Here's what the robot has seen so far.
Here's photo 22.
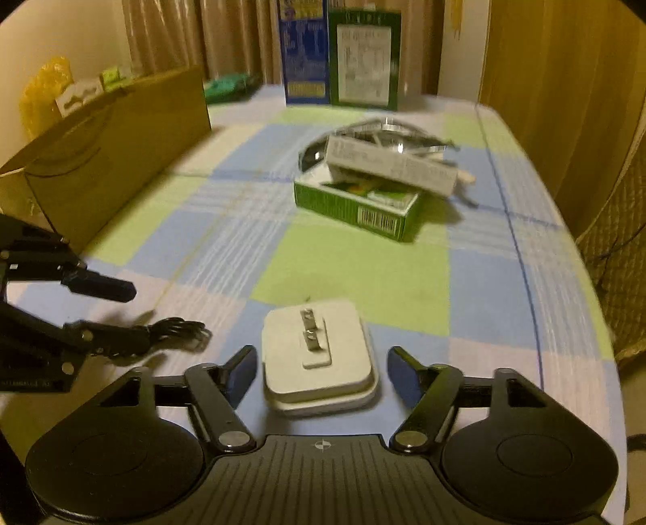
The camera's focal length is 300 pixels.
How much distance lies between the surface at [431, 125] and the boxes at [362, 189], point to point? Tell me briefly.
Just about 12 inches.
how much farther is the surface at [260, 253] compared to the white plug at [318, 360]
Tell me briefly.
Approximately 5 inches.
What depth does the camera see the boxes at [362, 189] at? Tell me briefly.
It's roughly 10 inches from the lens.
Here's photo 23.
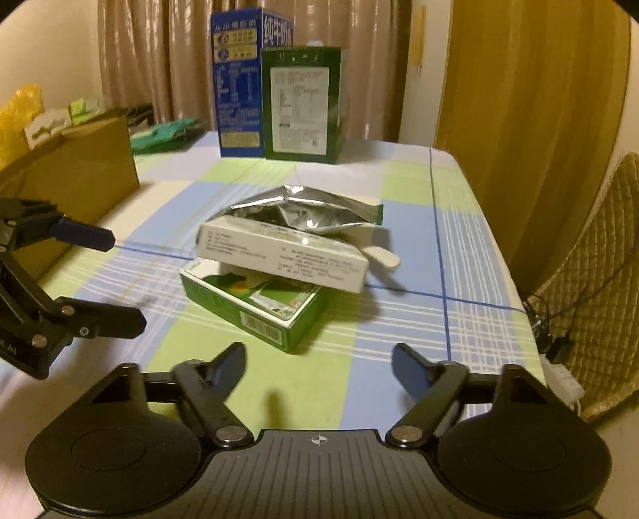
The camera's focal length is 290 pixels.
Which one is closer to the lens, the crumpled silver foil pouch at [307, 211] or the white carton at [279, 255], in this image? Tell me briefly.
The white carton, by the look of it.
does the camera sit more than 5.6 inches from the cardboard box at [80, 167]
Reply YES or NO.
YES
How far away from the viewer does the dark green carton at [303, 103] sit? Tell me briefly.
Estimated at 16 inches.
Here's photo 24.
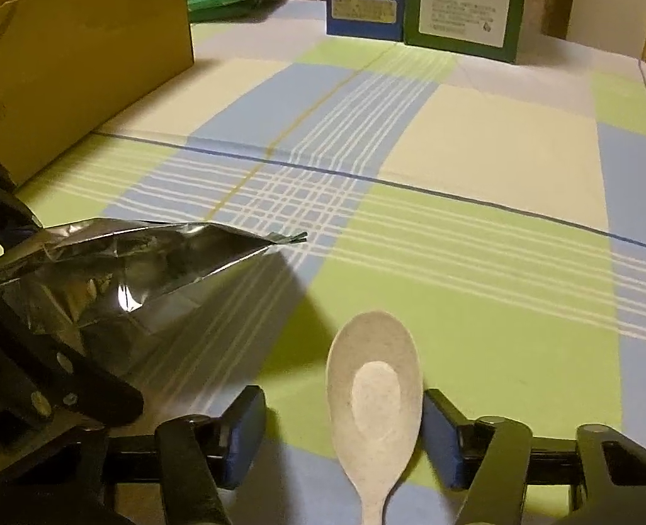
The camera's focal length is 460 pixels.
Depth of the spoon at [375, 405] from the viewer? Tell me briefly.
Depth: 6 inches.
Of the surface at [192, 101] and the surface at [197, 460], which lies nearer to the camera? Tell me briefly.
The surface at [197, 460] is closer to the camera.
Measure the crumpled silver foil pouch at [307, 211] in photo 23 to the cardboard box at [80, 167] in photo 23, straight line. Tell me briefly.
My estimate is 13 inches.
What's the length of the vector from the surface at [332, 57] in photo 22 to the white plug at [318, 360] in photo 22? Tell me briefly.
Best guess: 20 inches.
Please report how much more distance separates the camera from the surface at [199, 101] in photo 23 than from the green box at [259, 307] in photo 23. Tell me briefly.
The surface at [199, 101] in photo 23 is 44 inches farther back.
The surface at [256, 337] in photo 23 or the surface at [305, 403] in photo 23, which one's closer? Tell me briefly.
Should be the surface at [305, 403] in photo 23.
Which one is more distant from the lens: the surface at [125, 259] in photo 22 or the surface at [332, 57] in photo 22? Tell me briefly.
The surface at [332, 57] in photo 22.
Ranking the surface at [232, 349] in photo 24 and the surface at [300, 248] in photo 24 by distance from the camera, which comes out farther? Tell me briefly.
The surface at [300, 248] in photo 24, I'd say.
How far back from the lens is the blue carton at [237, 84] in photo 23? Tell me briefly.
The depth is 16 inches.
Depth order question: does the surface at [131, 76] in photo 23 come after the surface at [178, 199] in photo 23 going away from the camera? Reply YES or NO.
YES
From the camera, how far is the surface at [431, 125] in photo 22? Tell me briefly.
Depth: 18 inches.
